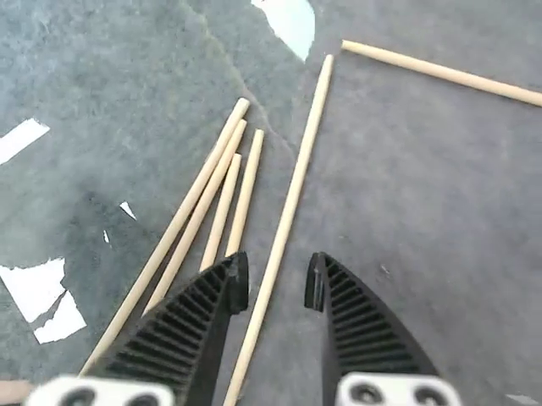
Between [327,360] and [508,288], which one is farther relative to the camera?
[508,288]

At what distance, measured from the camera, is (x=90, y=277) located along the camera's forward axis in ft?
0.681

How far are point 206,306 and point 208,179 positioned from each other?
0.368ft

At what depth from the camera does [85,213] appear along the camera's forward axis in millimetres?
213

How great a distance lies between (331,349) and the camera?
9.0 cm

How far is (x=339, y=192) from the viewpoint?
0.671 ft

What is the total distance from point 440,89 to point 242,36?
11.3 centimetres

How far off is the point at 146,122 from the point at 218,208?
0.065 meters

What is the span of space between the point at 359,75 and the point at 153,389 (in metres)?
0.187

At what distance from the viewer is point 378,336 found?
0.300 ft

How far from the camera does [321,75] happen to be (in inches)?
8.35

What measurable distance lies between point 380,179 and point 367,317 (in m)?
0.119

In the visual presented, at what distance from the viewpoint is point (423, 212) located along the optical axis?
20.0cm

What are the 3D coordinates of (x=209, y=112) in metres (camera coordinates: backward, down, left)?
(-0.216, -0.048, 0.032)

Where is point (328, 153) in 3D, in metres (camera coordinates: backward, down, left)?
(-0.208, -0.024, -0.034)

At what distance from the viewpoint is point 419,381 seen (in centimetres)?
7.7

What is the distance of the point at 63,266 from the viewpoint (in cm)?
20.9

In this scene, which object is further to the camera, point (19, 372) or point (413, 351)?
point (19, 372)

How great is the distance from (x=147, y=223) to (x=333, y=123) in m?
0.115

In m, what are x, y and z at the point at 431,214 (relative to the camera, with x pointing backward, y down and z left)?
(-0.200, 0.008, -0.086)

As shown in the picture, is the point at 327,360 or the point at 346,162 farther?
the point at 346,162
